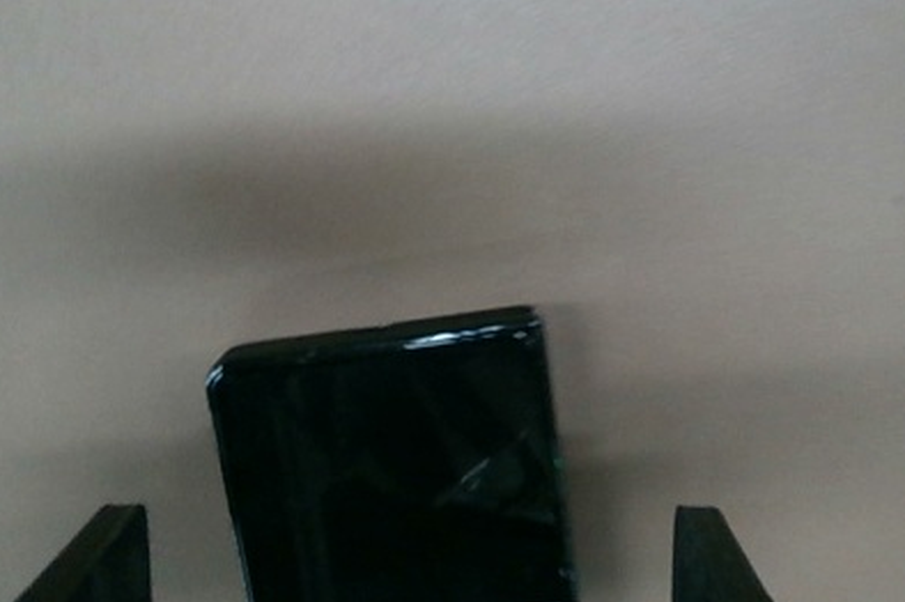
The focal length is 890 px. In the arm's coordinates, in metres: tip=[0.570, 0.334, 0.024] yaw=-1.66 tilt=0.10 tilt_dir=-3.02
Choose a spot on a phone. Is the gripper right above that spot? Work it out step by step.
Phone: at (393, 515)
Where the gripper would land: (417, 464)
Gap right in the image: about -0.006 m
Gap up in the image: about -0.012 m
Image right, in the arm's axes = (cos(yaw), sin(yaw)) = (cos(-1.66), sin(-1.66)) = (-0.089, -0.996)
Image up, in the arm's axes = (-sin(yaw), cos(yaw)) = (0.996, -0.089)
Move = gap right * image right + gap up * image up = -0.006 * (-0.089, -0.996) + (-0.012) * (0.996, -0.089) = (-0.011, 0.007) m
Target = tip + move = (0.570, 0.334) + (-0.011, 0.007) = (0.559, 0.341) m
Distance to move = sqrt((-0.011)^2 + 0.007^2) = 0.013 m
Lined up (within 0.02 m)? 0.013 < 0.02, so yes
